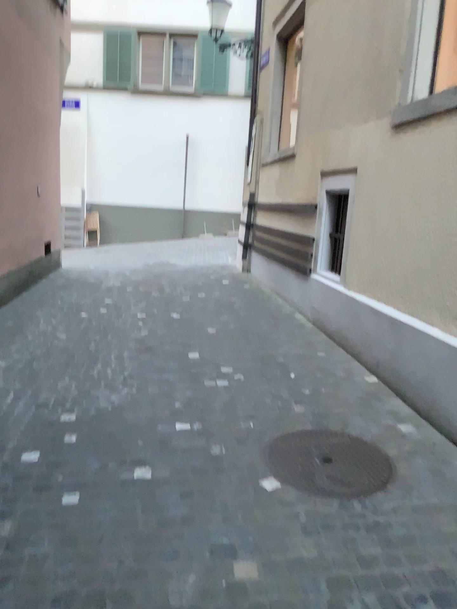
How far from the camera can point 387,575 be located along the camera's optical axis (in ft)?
6.48

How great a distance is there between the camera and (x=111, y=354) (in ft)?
15.1

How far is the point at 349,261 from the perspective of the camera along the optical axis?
476 cm

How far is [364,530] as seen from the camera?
224cm

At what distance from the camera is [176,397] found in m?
3.71

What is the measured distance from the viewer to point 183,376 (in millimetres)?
4145

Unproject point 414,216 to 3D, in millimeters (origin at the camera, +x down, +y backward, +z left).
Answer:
(-582, -3615, -1334)

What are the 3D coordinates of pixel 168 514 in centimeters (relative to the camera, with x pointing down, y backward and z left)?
(100, -233, 27)

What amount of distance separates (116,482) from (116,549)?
51 cm

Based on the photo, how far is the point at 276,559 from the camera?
2051mm

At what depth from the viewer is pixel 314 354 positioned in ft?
15.6

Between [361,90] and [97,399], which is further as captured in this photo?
[361,90]

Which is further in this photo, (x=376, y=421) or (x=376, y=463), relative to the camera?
(x=376, y=421)

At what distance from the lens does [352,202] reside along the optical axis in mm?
4711

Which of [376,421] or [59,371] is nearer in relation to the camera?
[376,421]

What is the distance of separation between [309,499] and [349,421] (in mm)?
995

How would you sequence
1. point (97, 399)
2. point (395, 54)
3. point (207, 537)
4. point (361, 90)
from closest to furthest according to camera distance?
point (207, 537) < point (97, 399) < point (395, 54) < point (361, 90)

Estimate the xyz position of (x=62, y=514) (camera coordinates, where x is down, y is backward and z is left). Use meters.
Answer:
(0.99, -2.32, 0.76)

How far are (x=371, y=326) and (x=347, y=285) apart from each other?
69 centimetres

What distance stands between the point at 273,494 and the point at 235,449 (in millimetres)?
491

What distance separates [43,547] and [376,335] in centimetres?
292

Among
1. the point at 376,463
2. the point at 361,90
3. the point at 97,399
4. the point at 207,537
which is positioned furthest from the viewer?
the point at 361,90

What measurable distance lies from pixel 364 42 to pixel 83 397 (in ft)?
12.2
